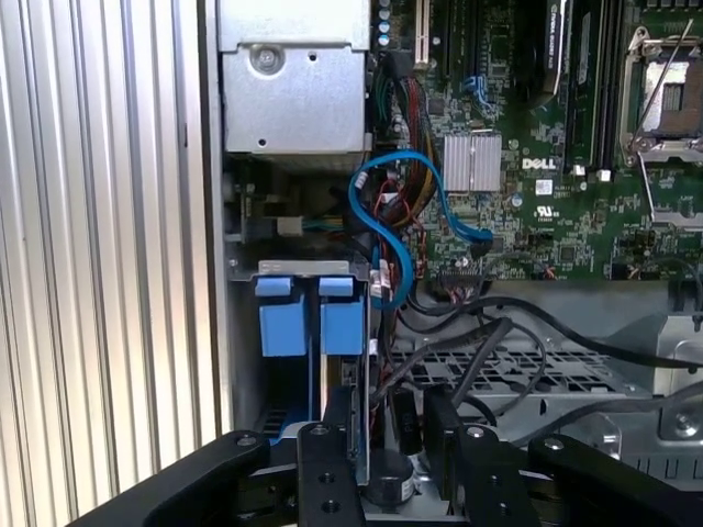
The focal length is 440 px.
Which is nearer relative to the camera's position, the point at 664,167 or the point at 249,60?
the point at 249,60

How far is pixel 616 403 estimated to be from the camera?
0.25 metres

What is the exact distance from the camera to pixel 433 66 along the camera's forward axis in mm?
324

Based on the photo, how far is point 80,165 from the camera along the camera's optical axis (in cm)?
35.0

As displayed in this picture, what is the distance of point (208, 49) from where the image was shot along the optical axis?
0.18m

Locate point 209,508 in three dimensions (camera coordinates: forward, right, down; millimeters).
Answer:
(99, -33, 55)

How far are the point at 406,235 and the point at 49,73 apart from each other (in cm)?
31.0

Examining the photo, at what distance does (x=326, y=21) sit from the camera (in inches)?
7.33

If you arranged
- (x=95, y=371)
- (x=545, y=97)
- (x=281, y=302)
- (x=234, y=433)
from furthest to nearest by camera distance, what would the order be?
(x=95, y=371)
(x=545, y=97)
(x=281, y=302)
(x=234, y=433)

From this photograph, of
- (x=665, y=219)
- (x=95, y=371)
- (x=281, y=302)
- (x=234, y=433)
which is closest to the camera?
(x=234, y=433)

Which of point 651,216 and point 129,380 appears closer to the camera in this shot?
point 651,216

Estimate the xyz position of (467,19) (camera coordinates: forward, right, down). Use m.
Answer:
(0.320, 0.087, -0.186)

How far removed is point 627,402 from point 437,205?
0.18 metres

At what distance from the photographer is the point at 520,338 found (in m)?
0.37

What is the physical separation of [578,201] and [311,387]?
10.03 inches

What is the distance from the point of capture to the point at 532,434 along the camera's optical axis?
0.916ft

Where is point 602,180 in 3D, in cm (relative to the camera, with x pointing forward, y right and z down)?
(32.4, 18.9, -6.7)

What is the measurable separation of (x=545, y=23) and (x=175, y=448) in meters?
0.43

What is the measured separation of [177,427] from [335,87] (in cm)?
32.7

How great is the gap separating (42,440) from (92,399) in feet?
0.20

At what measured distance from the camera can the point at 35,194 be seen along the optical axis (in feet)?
1.15

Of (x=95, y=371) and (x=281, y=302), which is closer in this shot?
(x=281, y=302)

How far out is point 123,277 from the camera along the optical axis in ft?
1.19
